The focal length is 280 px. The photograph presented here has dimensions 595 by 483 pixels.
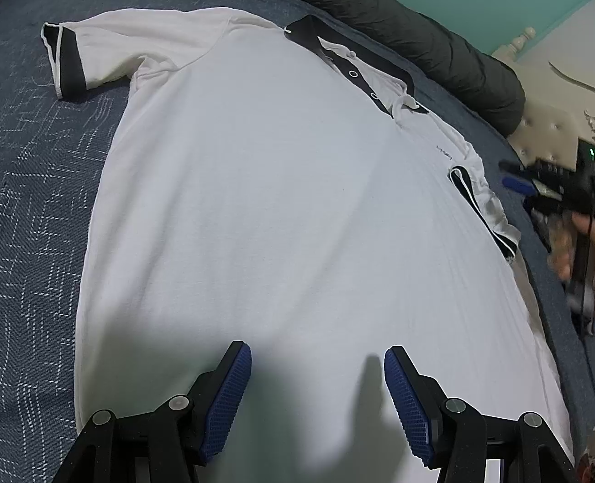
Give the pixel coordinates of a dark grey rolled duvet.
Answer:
(408, 32)

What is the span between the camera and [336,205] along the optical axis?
157 millimetres

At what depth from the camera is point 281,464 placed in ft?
0.258

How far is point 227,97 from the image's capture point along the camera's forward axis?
0.157m

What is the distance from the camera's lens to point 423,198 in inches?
8.59

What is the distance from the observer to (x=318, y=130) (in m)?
0.186

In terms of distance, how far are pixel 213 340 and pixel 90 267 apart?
5.4 cm

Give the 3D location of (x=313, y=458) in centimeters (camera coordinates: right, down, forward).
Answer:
(0.5, 8.2, 8.4)

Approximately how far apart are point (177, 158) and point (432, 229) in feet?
0.596

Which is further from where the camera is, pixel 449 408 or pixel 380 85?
pixel 380 85

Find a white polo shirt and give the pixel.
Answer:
[271, 191]

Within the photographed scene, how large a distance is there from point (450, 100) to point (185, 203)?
90.9cm

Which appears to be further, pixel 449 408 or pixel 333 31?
pixel 333 31

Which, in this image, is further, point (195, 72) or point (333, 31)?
point (333, 31)

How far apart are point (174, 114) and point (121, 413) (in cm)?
13.8

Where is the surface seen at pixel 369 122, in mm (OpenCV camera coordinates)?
(63, -110, 236)

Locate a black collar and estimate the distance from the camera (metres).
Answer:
[383, 64], 0.392 metres

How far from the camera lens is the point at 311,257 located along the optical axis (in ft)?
0.431

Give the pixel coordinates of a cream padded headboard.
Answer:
[544, 132]

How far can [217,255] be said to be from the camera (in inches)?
4.33

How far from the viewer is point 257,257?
118 mm
